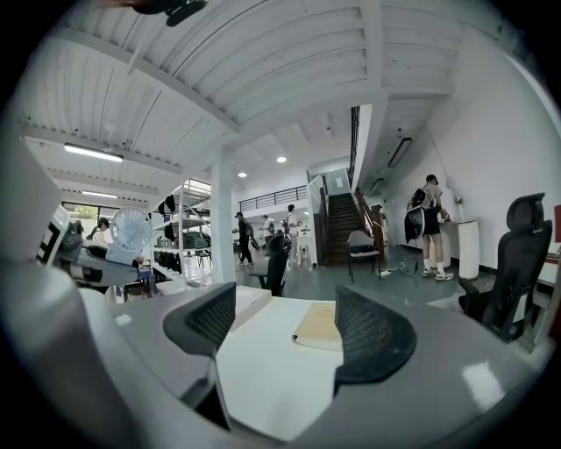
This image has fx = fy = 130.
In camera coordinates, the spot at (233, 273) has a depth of 184 cm.
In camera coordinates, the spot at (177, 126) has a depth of 150 cm.
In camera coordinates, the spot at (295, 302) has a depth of 63 cm.
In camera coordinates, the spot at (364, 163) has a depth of 280 cm.
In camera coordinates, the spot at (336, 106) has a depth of 130 cm.
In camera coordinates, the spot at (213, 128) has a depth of 176 cm.
